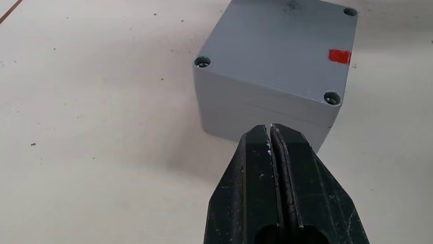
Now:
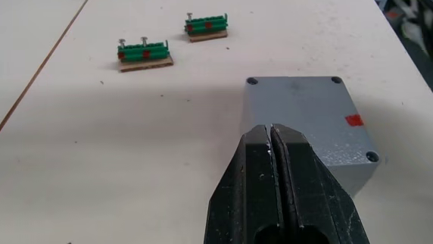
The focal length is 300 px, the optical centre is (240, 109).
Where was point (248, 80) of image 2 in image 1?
out of view
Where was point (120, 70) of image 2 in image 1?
out of view
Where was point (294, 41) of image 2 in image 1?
out of view
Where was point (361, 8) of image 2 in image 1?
out of view
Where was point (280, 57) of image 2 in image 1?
out of view
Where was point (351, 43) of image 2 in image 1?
out of view
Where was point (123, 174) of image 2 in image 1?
[98, 86]
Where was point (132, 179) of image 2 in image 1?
[107, 92]
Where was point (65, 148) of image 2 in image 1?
[46, 57]
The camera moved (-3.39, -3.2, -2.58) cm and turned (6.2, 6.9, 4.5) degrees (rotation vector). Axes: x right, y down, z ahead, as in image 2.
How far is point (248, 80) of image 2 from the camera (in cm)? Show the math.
Match in image 1: out of view, so can't triangulate
Estimated depth ~ 21.3 cm
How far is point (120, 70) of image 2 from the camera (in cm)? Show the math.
Match in image 1: out of view, so can't triangulate
Estimated depth ~ 28.2 cm
